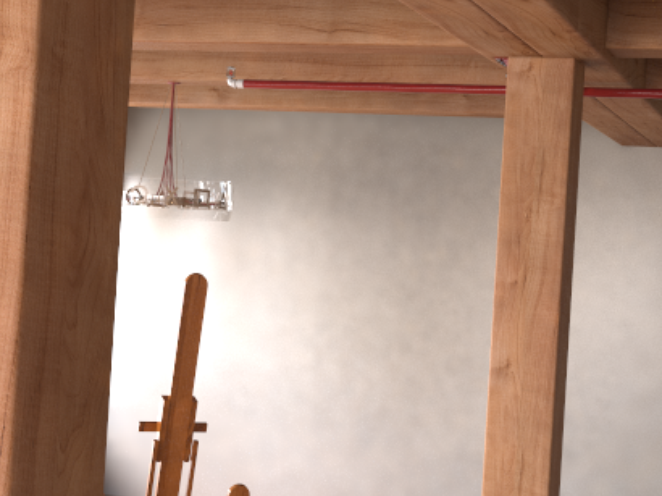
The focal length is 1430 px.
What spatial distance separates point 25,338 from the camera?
2.00 m

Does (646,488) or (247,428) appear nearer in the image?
(646,488)

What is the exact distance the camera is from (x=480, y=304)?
11.0m

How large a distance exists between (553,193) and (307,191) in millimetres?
5467

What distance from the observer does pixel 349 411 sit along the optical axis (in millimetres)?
11356

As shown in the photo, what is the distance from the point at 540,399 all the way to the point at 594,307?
185 inches

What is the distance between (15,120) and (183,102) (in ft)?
26.4

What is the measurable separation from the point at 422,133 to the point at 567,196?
5.10 m

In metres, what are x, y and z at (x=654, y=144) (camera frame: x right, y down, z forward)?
(2.36, -0.76, 10.44)

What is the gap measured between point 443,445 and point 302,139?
2670 mm

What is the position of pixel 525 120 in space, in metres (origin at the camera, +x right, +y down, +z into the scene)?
(0.84, -0.55, 6.21)

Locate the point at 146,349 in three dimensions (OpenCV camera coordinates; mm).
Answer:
(-1542, 847, 11941)

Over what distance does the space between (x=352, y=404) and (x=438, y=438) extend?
738mm

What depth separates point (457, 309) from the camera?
36.4 feet

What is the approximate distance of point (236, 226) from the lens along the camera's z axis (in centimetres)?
1170

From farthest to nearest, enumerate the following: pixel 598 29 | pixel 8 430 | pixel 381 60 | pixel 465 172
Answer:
pixel 465 172 → pixel 381 60 → pixel 598 29 → pixel 8 430

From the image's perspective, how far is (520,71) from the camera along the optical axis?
622 centimetres

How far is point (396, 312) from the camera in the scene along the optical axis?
11.2m

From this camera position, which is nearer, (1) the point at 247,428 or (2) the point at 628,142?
(2) the point at 628,142

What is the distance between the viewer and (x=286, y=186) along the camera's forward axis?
11.6 m

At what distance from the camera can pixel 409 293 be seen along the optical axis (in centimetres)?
1122

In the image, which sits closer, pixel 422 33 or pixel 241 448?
pixel 422 33

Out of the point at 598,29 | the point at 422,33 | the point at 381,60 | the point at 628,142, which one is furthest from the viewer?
the point at 628,142
